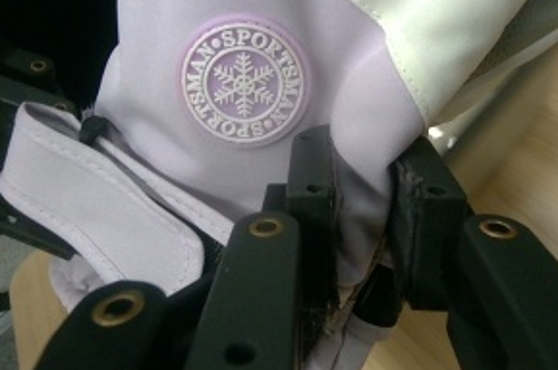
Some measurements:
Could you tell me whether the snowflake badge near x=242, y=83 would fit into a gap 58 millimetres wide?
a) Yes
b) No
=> a
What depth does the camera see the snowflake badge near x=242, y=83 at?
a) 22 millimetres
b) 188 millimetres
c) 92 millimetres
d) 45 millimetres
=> c
